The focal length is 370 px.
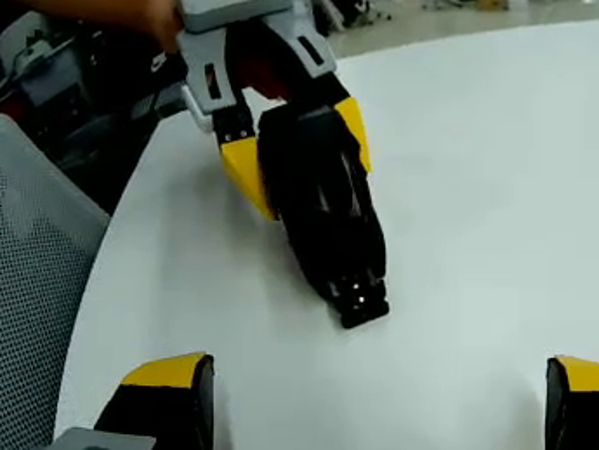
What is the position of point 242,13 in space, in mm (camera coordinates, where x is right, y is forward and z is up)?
(-43, 206, 132)

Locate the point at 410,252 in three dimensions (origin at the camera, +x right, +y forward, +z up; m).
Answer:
(0.060, 0.193, -0.016)

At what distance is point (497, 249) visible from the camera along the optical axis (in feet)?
0.569

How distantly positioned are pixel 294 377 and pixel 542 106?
291 mm

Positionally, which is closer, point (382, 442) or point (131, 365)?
point (382, 442)

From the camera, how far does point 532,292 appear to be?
0.148m

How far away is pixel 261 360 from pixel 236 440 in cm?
4.3

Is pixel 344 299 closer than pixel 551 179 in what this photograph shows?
Yes

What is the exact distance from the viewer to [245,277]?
21.6cm

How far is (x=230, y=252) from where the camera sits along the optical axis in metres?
0.237

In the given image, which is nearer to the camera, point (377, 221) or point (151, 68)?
point (377, 221)

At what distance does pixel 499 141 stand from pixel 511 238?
102 millimetres

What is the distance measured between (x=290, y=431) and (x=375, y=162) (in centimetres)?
19.3

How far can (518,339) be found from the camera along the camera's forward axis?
0.135 meters

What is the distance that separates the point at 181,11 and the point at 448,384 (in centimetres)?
25.8

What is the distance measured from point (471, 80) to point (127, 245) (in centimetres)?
36.4

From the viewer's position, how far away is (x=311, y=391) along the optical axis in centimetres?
15.2

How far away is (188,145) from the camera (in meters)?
0.409

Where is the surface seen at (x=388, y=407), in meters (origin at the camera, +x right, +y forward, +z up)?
(0.032, 0.136, -0.076)

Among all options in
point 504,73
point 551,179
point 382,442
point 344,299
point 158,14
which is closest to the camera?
point 382,442

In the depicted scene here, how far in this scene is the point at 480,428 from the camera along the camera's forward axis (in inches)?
4.53

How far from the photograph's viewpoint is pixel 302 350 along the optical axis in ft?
0.553

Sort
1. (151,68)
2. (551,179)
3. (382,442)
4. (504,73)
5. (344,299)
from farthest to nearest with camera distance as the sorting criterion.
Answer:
1. (151,68)
2. (504,73)
3. (551,179)
4. (344,299)
5. (382,442)
